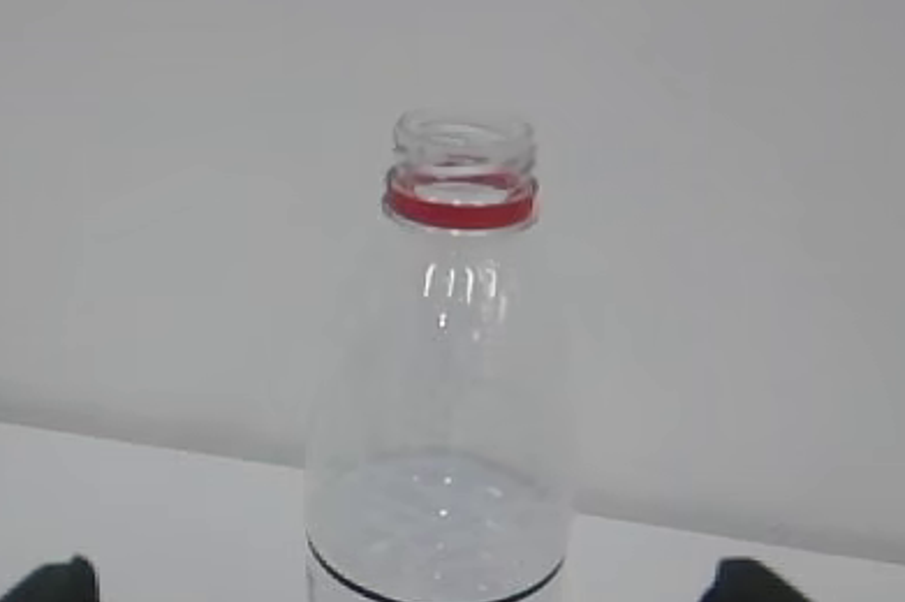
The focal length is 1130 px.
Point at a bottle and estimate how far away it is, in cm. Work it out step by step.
Location: (438, 443)
Edge pixels: (308, 536), (565, 538)
Span in pixels = sqrt((565 - 308)**2 + (538 - 536)**2) = 257 px
Physical span ~ 6.0 cm
Depth = focal length * physical span / span in pixels = 1130 * 6.0 / 257 = 26.4 cm
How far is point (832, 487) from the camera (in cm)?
49.2
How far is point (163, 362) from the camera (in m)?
0.53
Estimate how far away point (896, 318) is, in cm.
45.1
